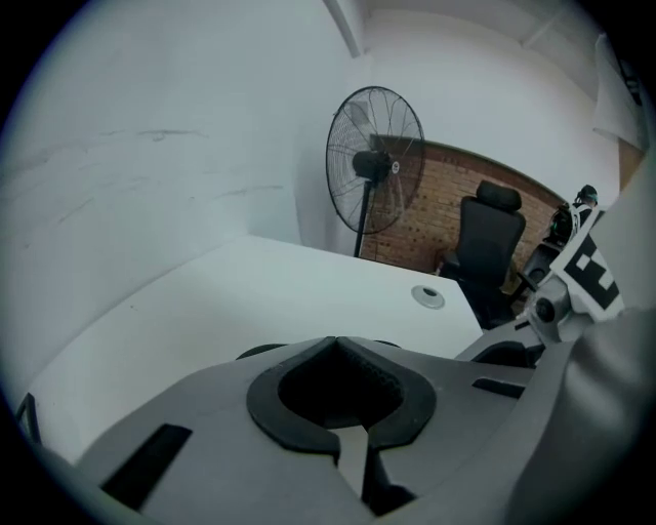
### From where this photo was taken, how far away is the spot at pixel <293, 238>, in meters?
The depth is 0.73 m.

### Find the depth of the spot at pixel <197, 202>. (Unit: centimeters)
Maybe 28 cm.

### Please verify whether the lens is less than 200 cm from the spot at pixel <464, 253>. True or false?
true

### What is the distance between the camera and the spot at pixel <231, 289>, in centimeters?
About 24 cm from the camera.

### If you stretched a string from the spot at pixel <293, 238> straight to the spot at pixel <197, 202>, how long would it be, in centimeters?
Straight line: 47 cm.

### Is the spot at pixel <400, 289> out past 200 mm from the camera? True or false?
true

